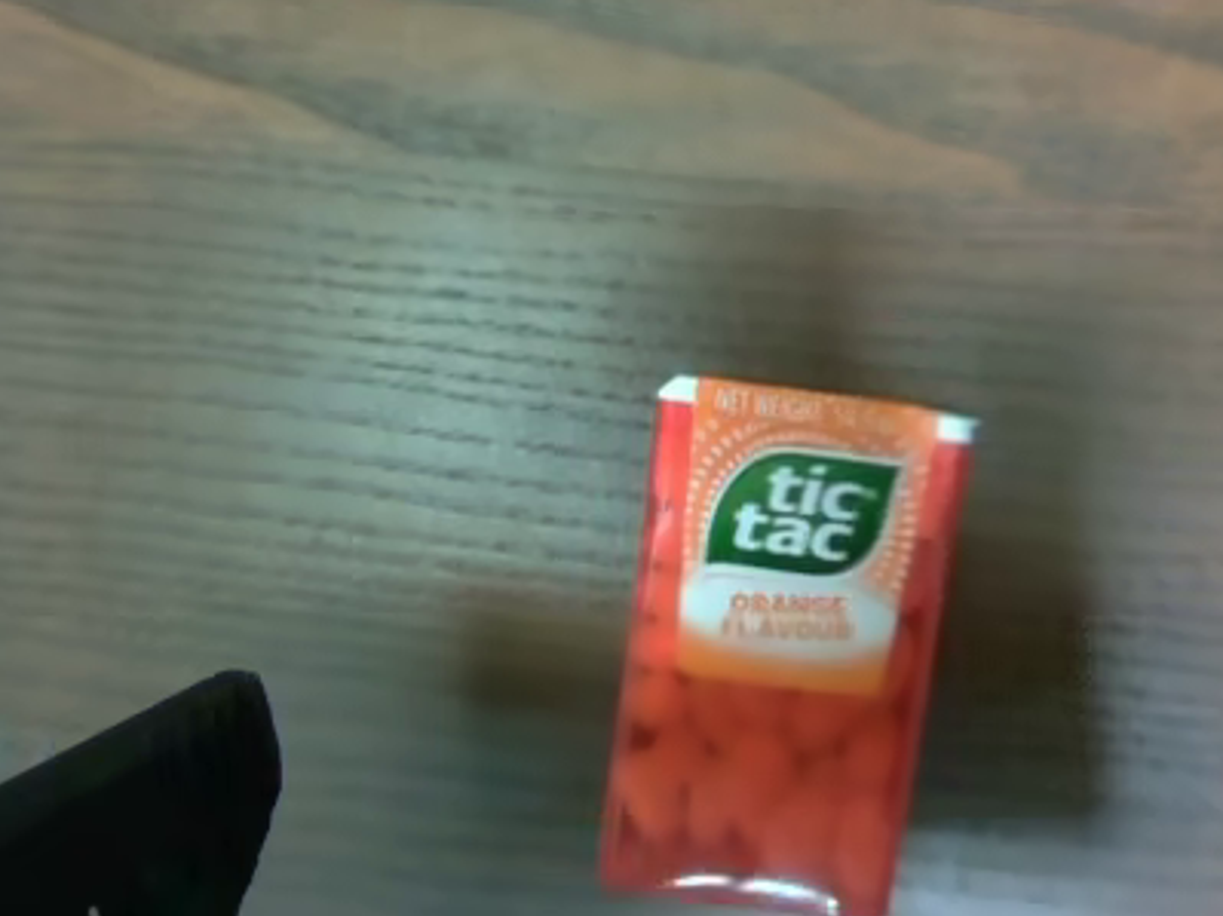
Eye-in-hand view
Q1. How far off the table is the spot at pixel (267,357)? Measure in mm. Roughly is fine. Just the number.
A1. 0

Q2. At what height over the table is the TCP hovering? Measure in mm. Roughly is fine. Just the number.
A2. 31

